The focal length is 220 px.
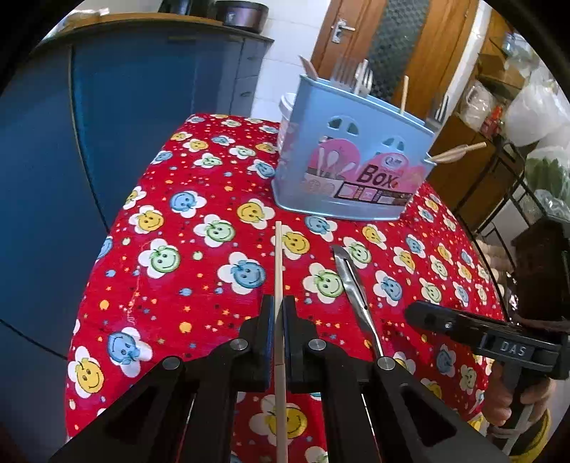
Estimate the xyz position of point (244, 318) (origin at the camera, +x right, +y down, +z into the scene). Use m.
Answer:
(-0.027, 0.056, 0.159)

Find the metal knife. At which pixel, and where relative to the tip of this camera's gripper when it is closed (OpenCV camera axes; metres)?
[351,285], offset (0.067, 0.004, 0.067)

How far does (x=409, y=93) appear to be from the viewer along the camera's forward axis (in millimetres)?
972

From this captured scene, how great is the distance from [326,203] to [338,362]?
19.9cm

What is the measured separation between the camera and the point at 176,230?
0.637 feet

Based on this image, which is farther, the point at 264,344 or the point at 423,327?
the point at 423,327

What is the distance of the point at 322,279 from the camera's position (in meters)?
0.198

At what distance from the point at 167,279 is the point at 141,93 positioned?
0.535 metres

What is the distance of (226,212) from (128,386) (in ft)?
0.610

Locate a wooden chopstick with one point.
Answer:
(279, 271)

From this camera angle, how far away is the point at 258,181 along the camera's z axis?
0.874 feet

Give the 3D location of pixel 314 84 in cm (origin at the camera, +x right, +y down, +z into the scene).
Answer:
(2.8, -13.0, 14.3)

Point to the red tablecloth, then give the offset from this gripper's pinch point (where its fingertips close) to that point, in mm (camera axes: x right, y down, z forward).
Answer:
(200,285), offset (-64, -1, 36)

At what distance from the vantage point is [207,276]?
173 millimetres

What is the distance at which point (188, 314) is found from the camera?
149 millimetres

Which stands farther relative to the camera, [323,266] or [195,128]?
[195,128]

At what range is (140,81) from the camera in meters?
0.345

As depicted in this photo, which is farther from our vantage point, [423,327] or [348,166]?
[348,166]

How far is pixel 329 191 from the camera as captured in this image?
0.749 ft

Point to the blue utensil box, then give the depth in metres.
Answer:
(351, 157), 0.194 metres

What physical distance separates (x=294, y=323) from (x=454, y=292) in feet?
0.889
